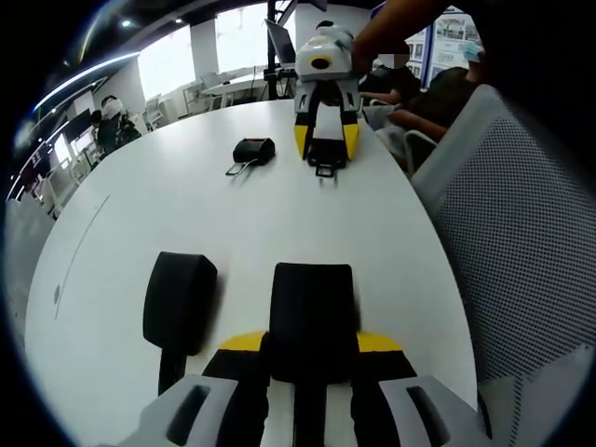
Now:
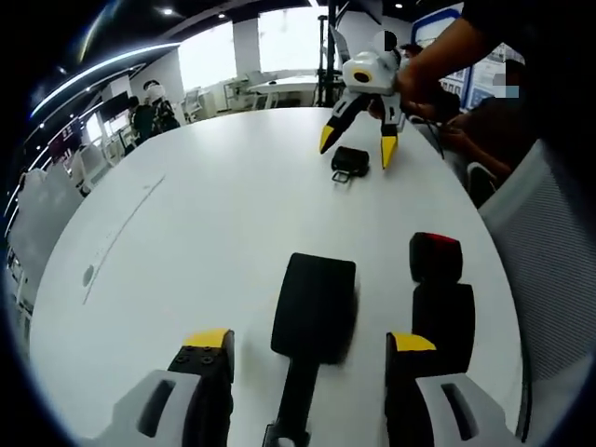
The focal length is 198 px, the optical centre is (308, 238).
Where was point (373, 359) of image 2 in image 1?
hidden
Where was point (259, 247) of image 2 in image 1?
[158, 245]
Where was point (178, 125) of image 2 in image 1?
[139, 135]
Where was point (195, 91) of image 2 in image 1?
[155, 100]
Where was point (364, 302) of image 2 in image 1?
[231, 289]
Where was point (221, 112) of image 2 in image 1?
[182, 117]
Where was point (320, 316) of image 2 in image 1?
[171, 300]
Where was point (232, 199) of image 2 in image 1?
[149, 205]
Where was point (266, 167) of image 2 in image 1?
[182, 169]
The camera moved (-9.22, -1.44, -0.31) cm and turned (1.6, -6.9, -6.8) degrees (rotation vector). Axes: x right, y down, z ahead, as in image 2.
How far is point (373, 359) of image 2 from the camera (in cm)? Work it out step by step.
Match in image 1: hidden, so can't triangulate
Estimated depth ≈ 12.0 cm
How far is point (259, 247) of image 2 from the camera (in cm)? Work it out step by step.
Match in image 1: (158, 245)
Lens distortion: too large to triangulate
Estimated depth ≈ 19.0 cm
